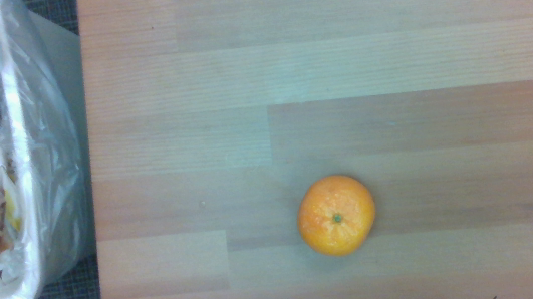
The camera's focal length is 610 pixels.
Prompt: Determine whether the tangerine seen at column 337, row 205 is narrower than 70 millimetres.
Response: yep

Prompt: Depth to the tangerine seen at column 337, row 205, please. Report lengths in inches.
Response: 15.2 inches

